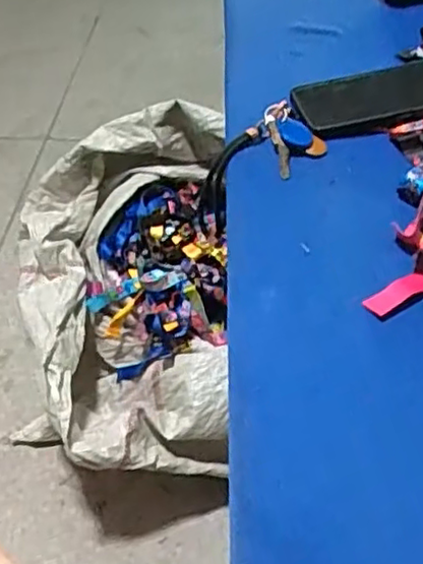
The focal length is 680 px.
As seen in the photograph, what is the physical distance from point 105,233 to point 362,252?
2.270 feet

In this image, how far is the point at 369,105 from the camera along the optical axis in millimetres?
650

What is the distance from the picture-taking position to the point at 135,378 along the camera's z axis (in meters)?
1.072

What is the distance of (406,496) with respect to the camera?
37.6 cm

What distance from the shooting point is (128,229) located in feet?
3.625

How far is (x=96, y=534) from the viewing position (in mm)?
1115

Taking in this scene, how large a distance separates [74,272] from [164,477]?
383 mm

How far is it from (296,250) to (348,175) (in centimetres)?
10.5

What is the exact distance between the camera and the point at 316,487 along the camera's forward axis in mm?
383

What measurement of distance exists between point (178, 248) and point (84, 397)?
0.891 ft

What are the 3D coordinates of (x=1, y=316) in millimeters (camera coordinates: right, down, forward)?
(-433, 69, 1417)

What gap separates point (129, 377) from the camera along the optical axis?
42.97 inches

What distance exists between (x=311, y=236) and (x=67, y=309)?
630 mm

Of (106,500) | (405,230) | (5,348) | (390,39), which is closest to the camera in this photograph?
(405,230)

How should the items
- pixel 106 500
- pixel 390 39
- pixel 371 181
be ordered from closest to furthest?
pixel 371 181, pixel 390 39, pixel 106 500

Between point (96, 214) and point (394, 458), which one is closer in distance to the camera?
point (394, 458)

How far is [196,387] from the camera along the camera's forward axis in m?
1.022

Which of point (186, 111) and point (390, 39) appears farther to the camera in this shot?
point (186, 111)

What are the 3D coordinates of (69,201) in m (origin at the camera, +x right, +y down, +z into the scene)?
(-0.247, -0.141, 1.178)

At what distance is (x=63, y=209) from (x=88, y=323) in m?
0.217

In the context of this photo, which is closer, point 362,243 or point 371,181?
point 362,243

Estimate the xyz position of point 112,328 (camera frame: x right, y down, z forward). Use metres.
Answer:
(-0.156, 0.072, 1.078)

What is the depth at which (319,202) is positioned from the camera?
0.532m
